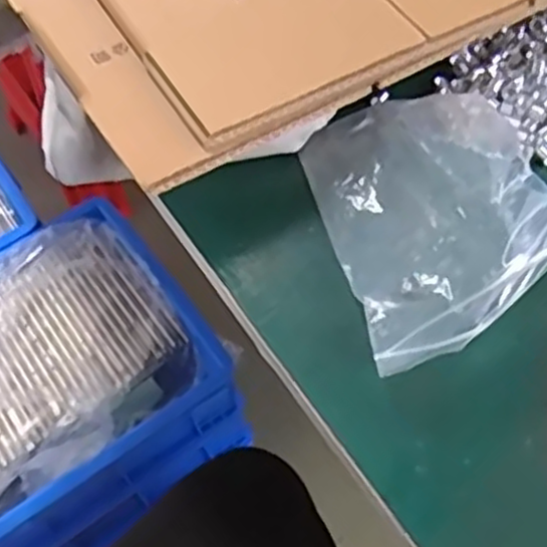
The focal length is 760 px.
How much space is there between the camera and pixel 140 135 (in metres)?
0.46

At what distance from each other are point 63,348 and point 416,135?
20.18 inches

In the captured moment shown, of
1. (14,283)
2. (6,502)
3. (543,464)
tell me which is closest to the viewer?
(543,464)

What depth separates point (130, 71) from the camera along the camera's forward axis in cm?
50.0

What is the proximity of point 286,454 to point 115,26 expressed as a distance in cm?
65.0

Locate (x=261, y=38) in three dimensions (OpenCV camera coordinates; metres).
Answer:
(-0.008, -0.154, 0.494)

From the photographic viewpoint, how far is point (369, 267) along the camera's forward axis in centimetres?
45.8

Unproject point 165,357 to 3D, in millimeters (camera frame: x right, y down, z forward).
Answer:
(-118, 92, 833)

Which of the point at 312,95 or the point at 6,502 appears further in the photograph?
the point at 6,502

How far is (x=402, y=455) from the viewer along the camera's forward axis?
15.89 inches

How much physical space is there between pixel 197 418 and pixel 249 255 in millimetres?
422

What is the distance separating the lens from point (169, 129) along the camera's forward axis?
0.46 m

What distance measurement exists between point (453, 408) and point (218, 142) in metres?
0.21

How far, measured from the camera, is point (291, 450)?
39.57 inches

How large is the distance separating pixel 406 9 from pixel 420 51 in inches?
1.21

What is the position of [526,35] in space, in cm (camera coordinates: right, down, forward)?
(18.8, -17.7, 55.3)

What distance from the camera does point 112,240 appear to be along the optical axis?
2.985 ft

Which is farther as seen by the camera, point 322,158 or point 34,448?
point 34,448

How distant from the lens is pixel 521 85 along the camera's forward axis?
0.52m

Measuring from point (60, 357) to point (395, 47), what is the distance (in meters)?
0.53

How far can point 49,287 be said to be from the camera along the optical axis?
2.869 ft

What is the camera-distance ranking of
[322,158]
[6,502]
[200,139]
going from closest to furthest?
[200,139], [322,158], [6,502]

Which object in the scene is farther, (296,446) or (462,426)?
(296,446)
